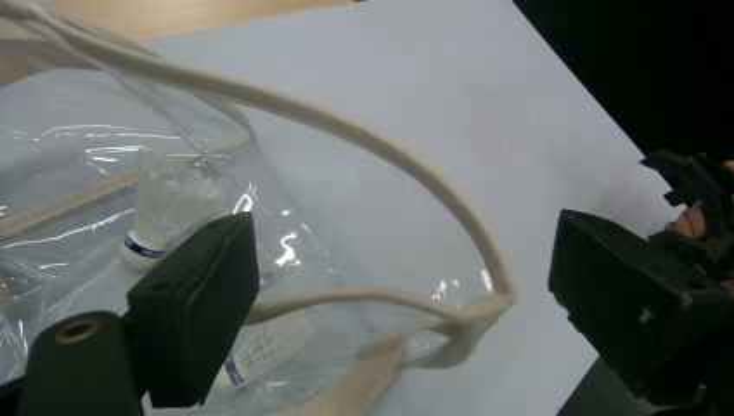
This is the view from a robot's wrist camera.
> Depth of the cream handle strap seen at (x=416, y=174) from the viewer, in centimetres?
14.3 cm.
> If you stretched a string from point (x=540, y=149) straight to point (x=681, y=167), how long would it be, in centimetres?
14.6 cm.
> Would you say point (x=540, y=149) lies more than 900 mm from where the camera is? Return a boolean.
False
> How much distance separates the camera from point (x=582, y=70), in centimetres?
73.6 cm.
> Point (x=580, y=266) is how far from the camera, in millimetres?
84 mm.
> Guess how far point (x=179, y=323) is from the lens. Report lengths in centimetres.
6.1 cm.
